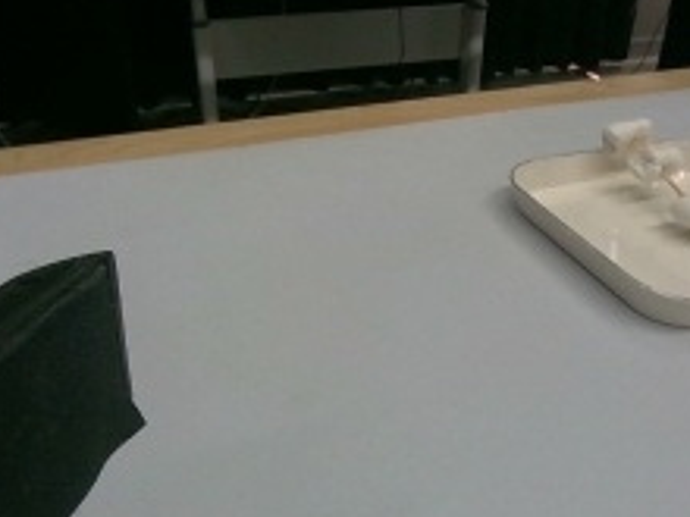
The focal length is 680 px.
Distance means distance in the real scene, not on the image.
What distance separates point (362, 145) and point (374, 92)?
69.23 inches

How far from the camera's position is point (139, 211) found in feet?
1.219

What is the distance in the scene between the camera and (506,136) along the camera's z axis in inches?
18.28

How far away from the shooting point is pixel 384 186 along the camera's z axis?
398 mm

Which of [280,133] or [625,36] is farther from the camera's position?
[625,36]

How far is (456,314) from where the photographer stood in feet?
0.965

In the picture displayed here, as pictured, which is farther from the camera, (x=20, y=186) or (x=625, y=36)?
(x=625, y=36)

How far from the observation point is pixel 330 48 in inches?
71.45

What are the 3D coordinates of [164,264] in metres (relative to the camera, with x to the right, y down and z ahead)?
(-0.085, 0.003, 0.328)

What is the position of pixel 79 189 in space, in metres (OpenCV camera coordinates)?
(-0.149, -0.039, 0.392)

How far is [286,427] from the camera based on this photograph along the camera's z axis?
0.782 feet

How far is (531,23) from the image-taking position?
231.7 centimetres

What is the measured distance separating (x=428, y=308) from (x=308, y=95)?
1.860m

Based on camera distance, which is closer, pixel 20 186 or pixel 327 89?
pixel 20 186

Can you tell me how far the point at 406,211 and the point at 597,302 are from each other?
0.385 feet

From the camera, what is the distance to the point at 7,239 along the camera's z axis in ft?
1.134

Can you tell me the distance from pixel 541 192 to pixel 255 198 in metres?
0.164

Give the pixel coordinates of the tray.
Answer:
[610,258]
